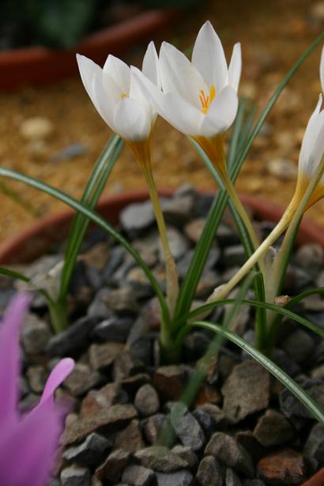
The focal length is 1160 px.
Operator: Distance, the flat gray stone at column 246, row 391 to the white flower stem at column 153, row 195? Answer in a sentence.
Robot: A string stretched from the flat gray stone at column 246, row 391 to the white flower stem at column 153, row 195 would measure 7.2 cm.
Operator: Can you tell if pixel column 3, row 261 is closer to the camera than the white petal at column 99, row 88?
Robot: no
Operator: distance camera the white flower stem at column 153, row 195
Answer in a sentence.
Robot: Measured from the camera, the white flower stem at column 153, row 195 is 36.2 cm away.
Operator: How far from the camera would you say the flat gray stone at column 246, row 391 is? Answer in a sentence.
Robot: The camera sees the flat gray stone at column 246, row 391 at a depth of 38.0 cm.
